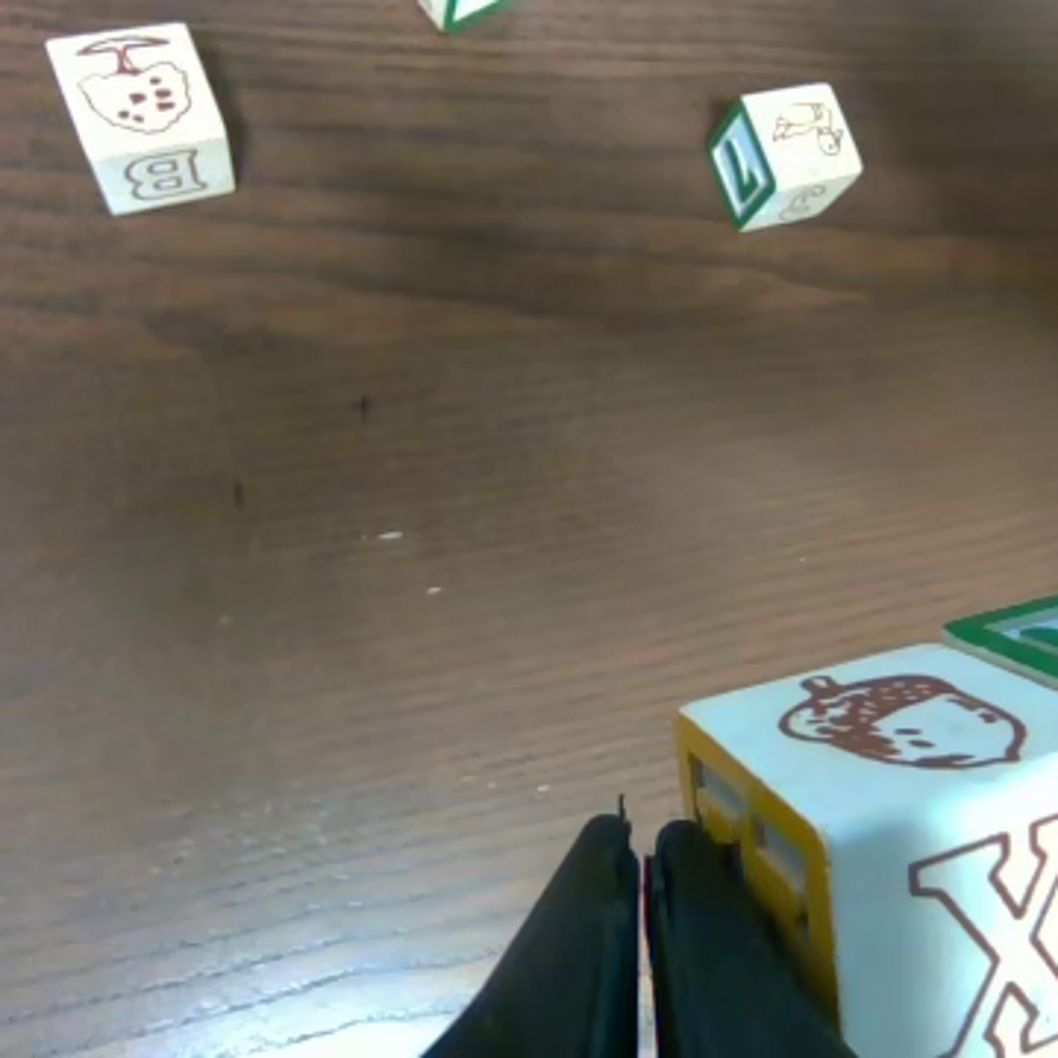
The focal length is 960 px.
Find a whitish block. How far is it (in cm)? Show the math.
Pixel: (130, 74)
Edge pixels: (81, 137), (208, 91)
Apparent size = √((208 - 81)² + (137 - 91)²) = 135 px
True size ≈ 2.9 cm
Depth = focal length · true size / apparent size = 960 · 2.9 / 135 = 20.6 cm
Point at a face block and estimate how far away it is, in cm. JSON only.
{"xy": [909, 783], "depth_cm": 8.2}
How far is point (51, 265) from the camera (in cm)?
23.0
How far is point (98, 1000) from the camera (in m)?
0.21
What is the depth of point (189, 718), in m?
0.22
